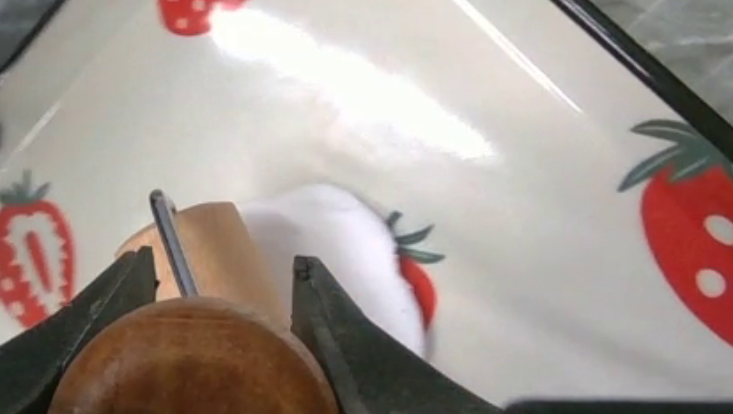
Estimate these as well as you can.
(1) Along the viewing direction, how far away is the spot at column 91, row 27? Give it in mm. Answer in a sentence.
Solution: The camera is separated from the spot at column 91, row 27 by 278 mm.
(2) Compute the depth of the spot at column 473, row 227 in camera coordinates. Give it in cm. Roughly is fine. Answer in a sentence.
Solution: In camera coordinates, the spot at column 473, row 227 has a depth of 25 cm.
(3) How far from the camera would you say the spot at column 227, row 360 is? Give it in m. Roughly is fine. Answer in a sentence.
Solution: Looking through the camera, the spot at column 227, row 360 is about 0.08 m away.
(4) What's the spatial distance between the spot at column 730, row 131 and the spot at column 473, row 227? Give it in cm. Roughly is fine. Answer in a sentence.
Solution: The distance of the spot at column 730, row 131 from the spot at column 473, row 227 is about 7 cm.
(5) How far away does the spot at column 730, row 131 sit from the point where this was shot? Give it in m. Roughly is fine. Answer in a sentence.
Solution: The depth of the spot at column 730, row 131 is 0.22 m.
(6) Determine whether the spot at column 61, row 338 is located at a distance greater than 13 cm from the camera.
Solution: Nope
